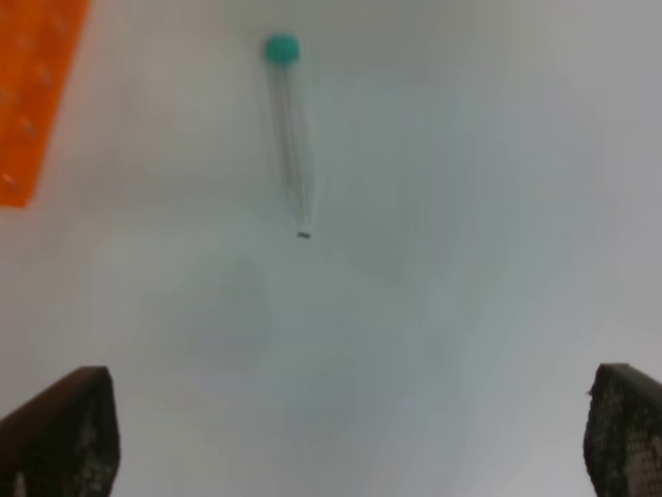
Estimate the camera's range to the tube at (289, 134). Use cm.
Looks like 40 cm.
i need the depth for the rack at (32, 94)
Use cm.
I'd estimate 39 cm.
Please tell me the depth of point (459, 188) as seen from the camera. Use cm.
It's 40 cm away.
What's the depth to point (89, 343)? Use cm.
37 cm.
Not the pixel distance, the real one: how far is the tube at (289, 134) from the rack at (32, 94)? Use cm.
Roughly 16 cm.
